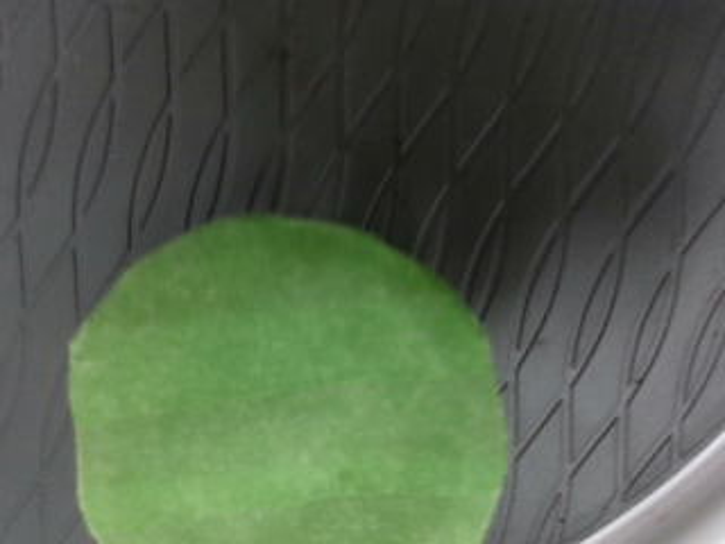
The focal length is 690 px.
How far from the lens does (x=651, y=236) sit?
11.9 cm

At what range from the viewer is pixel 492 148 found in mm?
118

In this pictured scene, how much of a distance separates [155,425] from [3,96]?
6.9 centimetres

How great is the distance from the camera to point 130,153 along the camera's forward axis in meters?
0.119

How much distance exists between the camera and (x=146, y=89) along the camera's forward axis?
0.118 meters

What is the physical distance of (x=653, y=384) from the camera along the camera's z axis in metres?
0.122

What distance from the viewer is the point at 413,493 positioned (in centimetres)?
8.5

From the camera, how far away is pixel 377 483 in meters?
0.085

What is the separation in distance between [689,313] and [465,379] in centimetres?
5.8

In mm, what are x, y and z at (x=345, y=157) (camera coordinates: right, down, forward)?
(-5, -19, 118)

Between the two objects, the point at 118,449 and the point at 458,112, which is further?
the point at 458,112

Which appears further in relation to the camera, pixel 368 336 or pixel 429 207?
pixel 429 207

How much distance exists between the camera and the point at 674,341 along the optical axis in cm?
12.1

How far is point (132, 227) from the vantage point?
4.77 inches

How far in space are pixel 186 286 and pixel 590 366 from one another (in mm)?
74

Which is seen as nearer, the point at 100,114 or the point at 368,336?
the point at 368,336

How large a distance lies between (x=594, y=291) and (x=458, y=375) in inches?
1.89

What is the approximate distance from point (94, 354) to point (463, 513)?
48mm

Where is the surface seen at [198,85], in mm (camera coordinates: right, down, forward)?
(-29, -31, 117)

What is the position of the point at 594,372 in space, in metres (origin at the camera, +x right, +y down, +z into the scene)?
(0.039, 0.018, 0.122)
